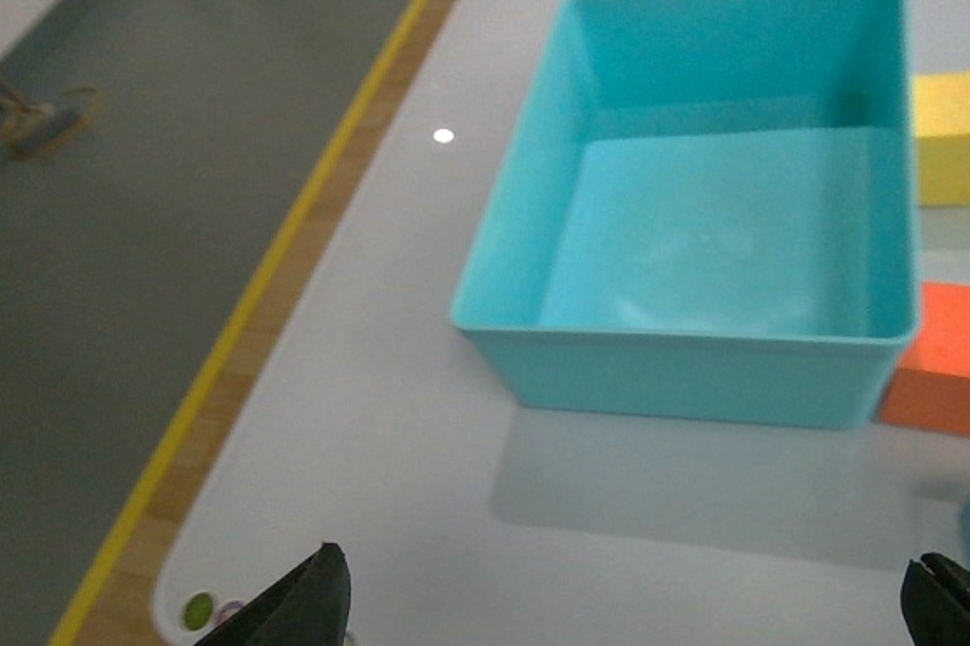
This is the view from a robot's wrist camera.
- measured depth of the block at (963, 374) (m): 0.341
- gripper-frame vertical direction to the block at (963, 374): down
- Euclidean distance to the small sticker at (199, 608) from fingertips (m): 0.438
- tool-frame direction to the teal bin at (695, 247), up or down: down
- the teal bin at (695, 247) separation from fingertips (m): 0.434
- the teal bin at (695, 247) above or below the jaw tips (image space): above
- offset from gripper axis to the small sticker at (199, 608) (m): left: 0.243; down: 0.260
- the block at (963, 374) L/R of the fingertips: right
